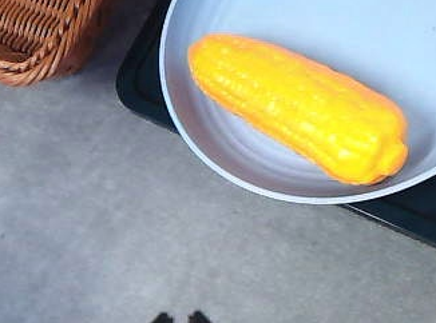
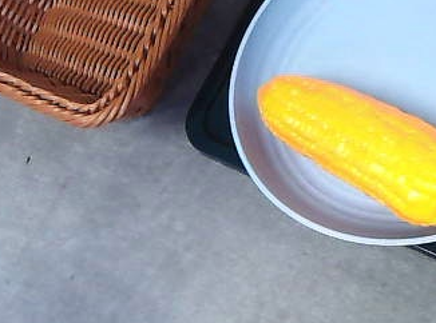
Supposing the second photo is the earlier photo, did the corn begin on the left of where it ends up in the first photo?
no
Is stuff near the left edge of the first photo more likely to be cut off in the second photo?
no
